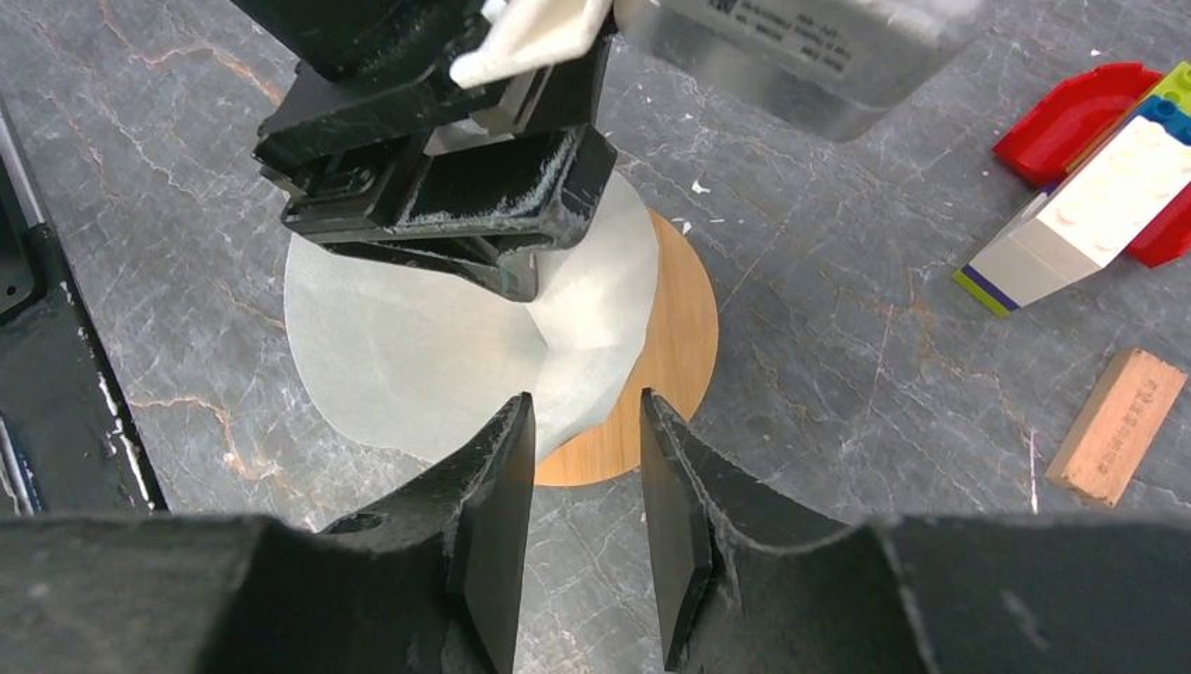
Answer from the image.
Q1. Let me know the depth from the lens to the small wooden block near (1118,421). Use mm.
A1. 281mm.

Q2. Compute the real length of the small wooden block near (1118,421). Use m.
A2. Somewhere around 0.077m.

